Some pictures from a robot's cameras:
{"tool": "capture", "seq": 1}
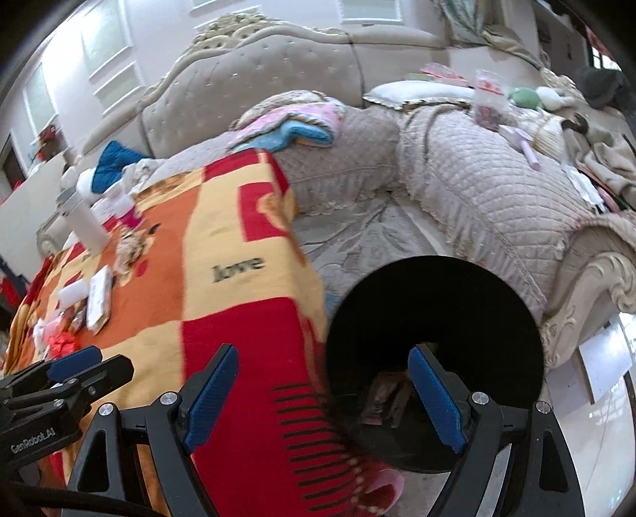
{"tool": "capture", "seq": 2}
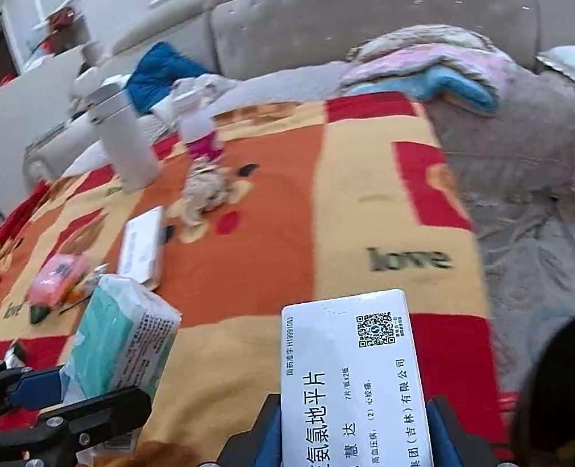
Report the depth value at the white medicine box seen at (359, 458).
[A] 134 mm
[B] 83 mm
B
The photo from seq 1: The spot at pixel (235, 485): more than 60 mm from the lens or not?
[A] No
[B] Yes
B
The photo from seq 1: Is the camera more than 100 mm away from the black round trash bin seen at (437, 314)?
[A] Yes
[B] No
A
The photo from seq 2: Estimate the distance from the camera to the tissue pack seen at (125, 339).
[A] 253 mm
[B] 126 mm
B
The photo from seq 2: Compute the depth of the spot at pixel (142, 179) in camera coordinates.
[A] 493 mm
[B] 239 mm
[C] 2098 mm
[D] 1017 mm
A
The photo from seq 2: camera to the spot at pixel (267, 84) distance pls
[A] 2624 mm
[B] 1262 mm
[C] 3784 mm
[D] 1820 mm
B
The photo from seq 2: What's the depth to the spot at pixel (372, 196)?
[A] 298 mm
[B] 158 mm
A
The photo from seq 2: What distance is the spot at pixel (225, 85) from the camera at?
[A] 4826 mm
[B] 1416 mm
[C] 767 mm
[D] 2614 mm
B
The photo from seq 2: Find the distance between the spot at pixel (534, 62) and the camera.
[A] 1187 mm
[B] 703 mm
A
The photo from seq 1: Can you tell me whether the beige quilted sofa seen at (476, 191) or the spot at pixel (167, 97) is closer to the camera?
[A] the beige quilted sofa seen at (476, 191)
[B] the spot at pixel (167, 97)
A
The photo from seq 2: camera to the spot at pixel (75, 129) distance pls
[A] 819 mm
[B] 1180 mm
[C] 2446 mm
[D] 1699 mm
D
